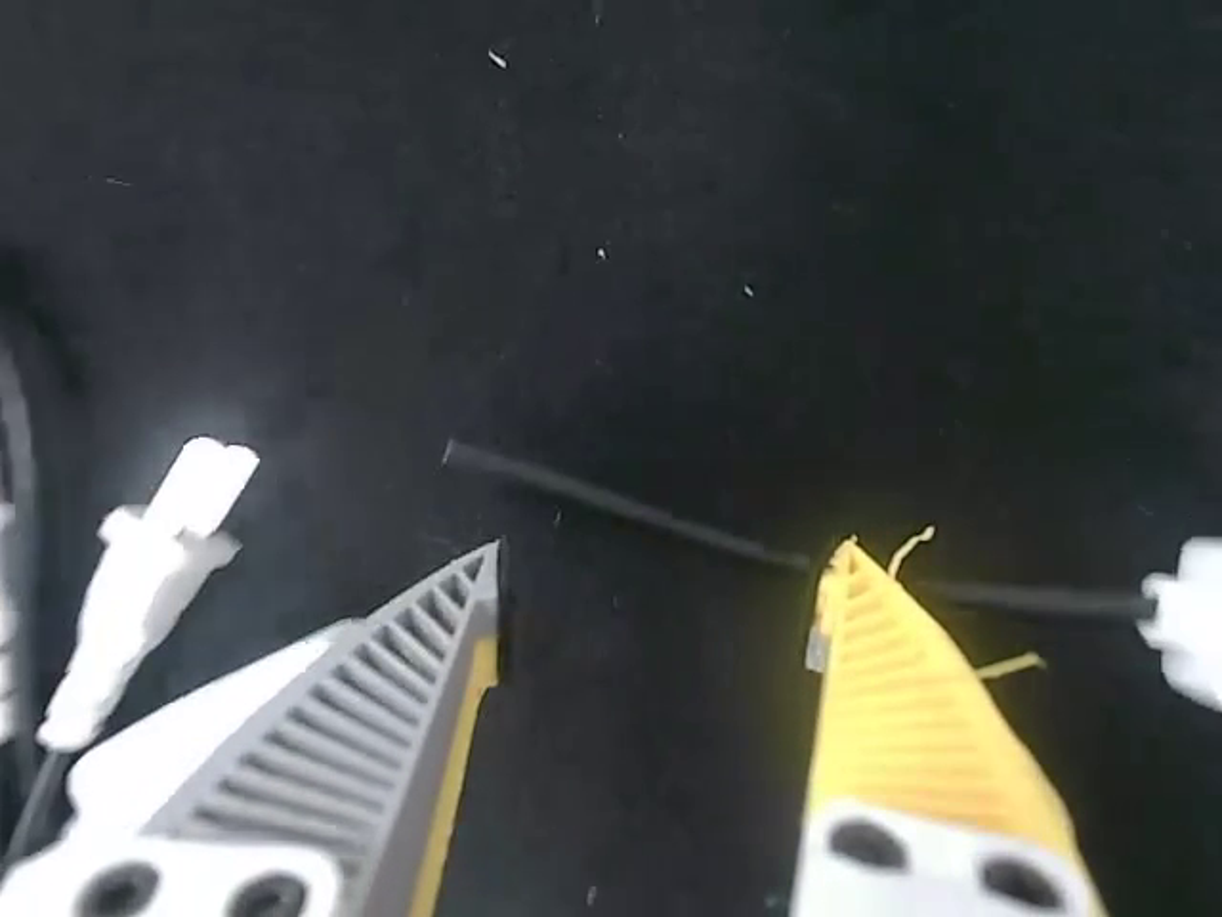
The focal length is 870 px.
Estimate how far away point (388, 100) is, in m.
0.166
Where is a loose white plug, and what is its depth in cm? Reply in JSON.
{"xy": [142, 574], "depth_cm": 14.1}
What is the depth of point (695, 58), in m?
0.168
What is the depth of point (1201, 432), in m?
0.166
